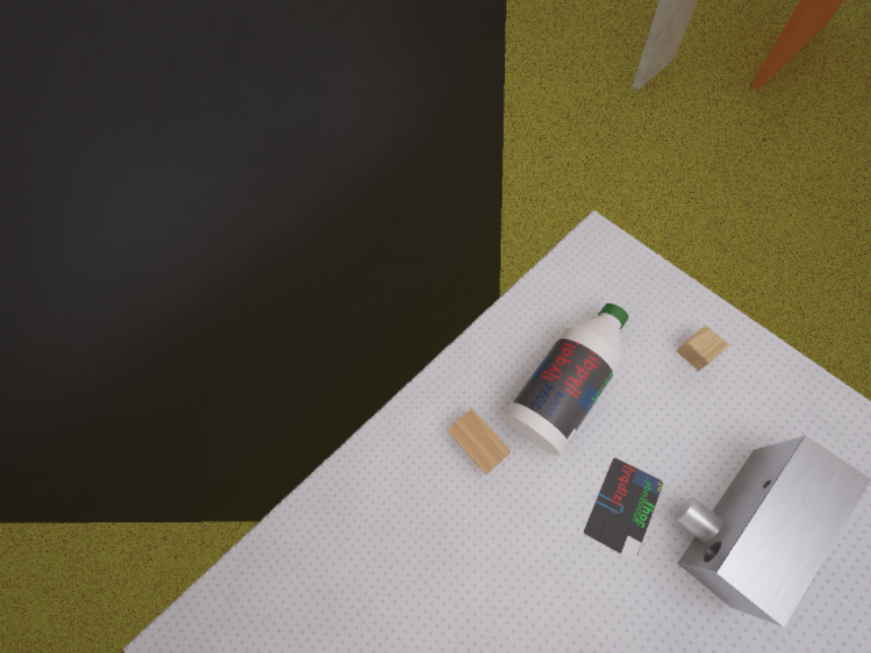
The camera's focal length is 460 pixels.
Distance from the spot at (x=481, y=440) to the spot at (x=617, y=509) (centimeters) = 16
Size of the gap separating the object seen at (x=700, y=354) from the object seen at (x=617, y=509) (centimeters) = 13
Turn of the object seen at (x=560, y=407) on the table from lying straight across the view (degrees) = 52
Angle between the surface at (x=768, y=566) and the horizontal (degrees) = 0
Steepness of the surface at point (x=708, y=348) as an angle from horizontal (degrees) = 1
